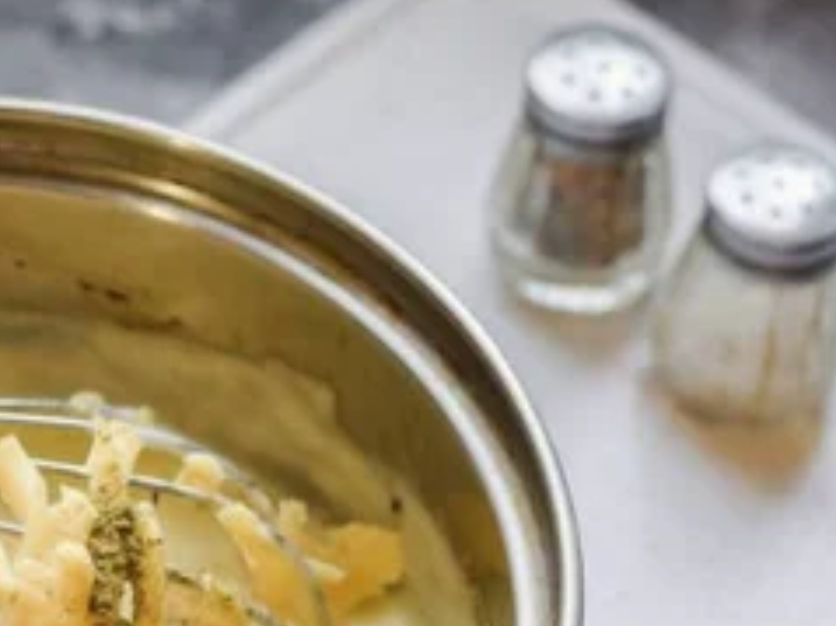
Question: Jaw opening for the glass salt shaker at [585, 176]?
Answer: about 2.7 centimeters

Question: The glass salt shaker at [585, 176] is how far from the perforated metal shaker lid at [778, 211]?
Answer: about 3.4 centimeters

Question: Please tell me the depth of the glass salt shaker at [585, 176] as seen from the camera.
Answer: about 59.8 centimeters

